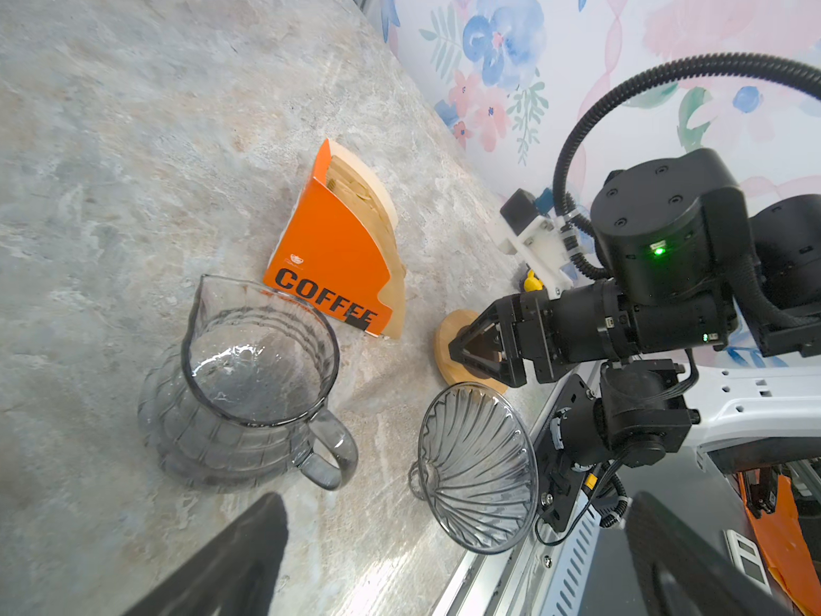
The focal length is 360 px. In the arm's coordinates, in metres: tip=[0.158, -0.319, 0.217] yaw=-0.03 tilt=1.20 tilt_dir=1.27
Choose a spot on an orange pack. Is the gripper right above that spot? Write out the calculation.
Orange pack: pixel (337, 264)
Where the gripper would land: (274, 564)
Gap right in the picture ≈ -0.020 m, ignoring height (the point only appears right of the landing spot because of the viewpoint)
Gap up in the picture ≈ 0.185 m
Picture right, in the arm's axes = (cos(yaw), sin(yaw)) = (cos(-0.03), sin(-0.03)) = (1.000, -0.030)
Picture up, in the arm's axes = (-sin(yaw), cos(yaw)) = (0.030, 1.000)
Move = gap right · picture right + gap up · picture up = -0.020 · (1.000, -0.030) + 0.185 · (0.030, 1.000) = (-0.014, 0.186) m
New position = tip + move = (0.158, -0.319) + (-0.014, 0.186) = (0.144, -0.133) m
Distance to move = √((-0.014)² + 0.186²) = 0.187 m
Lined up (within 0.02 m)? 0.187 ≥ 0.02, so no
